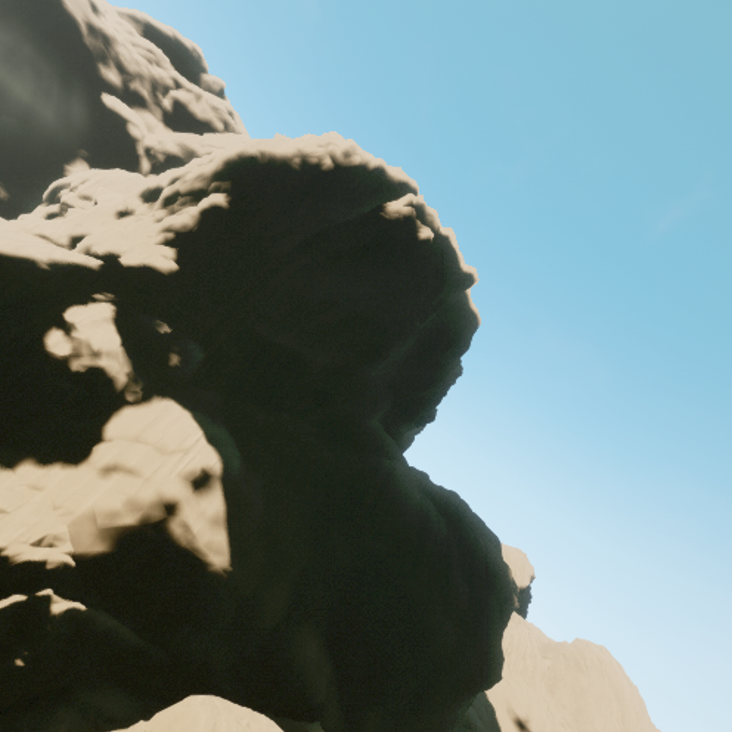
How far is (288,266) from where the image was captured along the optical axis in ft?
113

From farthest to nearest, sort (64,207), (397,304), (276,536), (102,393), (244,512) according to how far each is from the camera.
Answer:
(64,207), (397,304), (276,536), (244,512), (102,393)

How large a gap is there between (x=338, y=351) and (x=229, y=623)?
20.0m

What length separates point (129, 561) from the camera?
75.3 ft

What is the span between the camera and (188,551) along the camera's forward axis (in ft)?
79.2

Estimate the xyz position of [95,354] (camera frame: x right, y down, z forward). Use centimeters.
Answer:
(-1435, -66, 2455)

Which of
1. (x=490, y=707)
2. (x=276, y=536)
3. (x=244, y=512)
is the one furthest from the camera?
(x=490, y=707)

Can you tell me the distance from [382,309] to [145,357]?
18.0 meters

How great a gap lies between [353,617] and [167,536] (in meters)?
16.7

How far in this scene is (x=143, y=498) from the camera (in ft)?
75.7

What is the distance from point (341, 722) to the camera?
30.4 m

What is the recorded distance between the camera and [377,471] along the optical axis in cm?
3960

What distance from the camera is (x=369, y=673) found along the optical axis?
106ft

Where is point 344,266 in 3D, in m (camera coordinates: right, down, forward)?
(-1.60, -7.38, 33.92)

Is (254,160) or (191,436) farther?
(254,160)

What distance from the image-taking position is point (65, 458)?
23.2m

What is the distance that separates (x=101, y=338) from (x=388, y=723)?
30.8 metres

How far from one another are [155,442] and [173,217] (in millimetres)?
15560

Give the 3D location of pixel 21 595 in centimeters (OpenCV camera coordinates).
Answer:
(-1365, 897, 1909)

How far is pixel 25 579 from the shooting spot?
1975cm

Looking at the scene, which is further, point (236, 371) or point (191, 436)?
point (236, 371)

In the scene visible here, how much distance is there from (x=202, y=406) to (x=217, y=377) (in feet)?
11.4

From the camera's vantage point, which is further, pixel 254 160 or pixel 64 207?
pixel 64 207
